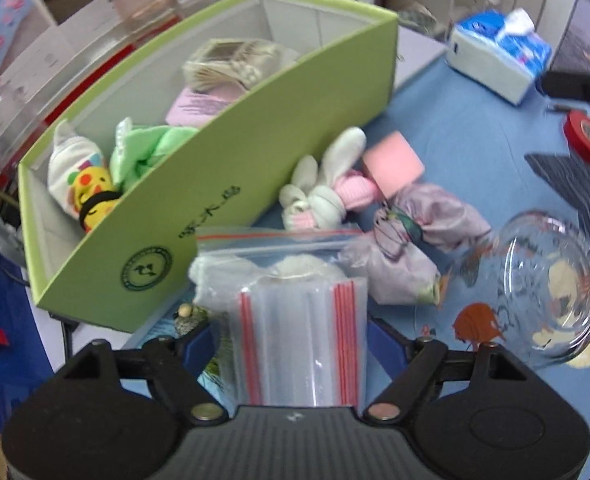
**Question:** Is pixel (516, 53) nearer to the camera than pixel (482, 328), or the other way round?
**Answer:** Pixel (482, 328) is closer.

**Question:** In the actual world, pixel (67, 139) is how far from pixel (191, 238) (centimeters)?
**Answer:** They're about 15.9 cm apart.

**Question:** From the camera, how far is pixel (290, 44) (centimeters)?
**Answer:** Looks like 26.2 cm.

**Question:** From the camera, how far is pixel (191, 238) (centimeters)?
**Answer:** Looks like 17.5 cm.

